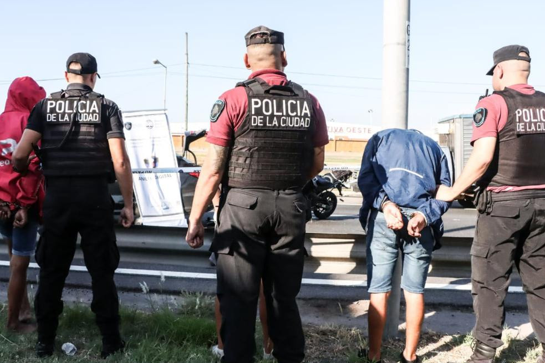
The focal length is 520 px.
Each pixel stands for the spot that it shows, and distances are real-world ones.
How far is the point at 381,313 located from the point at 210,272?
8.29 ft

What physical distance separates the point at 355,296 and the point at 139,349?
7.36 ft

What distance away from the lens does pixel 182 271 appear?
5.40 metres

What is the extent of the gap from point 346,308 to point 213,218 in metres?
3.26

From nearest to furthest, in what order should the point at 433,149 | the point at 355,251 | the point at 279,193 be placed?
the point at 279,193, the point at 433,149, the point at 355,251

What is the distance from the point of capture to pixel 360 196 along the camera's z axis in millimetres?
18244

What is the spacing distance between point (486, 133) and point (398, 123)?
697 mm

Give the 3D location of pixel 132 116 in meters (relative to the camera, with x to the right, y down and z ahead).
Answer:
(-2.42, -1.13, 8.98)

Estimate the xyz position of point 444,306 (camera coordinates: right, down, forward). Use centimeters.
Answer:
(152, 110, 467)

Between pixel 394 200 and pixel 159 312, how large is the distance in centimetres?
196

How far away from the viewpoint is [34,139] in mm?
3270

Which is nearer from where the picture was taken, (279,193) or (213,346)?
(279,193)

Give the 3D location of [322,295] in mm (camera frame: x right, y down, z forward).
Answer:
(462, 1055, 4864)

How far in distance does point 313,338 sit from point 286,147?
1.62 metres

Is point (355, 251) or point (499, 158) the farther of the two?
point (355, 251)

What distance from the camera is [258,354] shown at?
340 centimetres

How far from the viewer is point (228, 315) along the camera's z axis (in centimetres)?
278

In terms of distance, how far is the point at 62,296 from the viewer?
469 cm

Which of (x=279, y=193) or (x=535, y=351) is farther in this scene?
(x=535, y=351)

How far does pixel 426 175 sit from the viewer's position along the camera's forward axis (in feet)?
10.6

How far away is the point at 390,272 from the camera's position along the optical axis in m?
3.27

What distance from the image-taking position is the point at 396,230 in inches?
125

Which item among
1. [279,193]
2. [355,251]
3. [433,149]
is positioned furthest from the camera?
[355,251]
